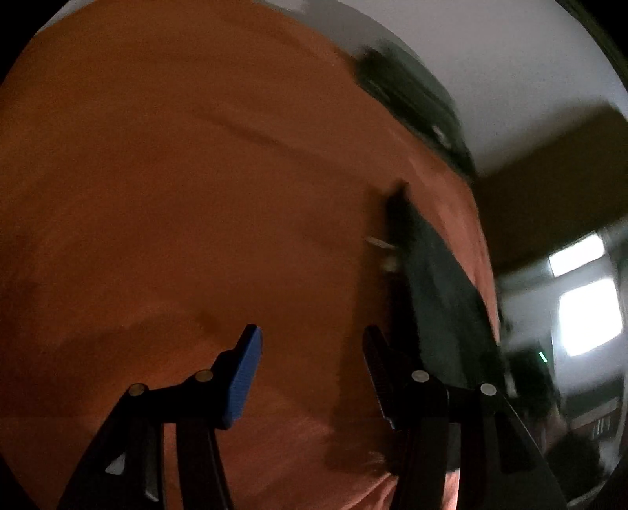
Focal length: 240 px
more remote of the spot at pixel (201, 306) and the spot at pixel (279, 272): the spot at pixel (279, 272)
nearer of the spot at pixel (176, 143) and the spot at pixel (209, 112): the spot at pixel (176, 143)
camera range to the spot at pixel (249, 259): 7.4 in
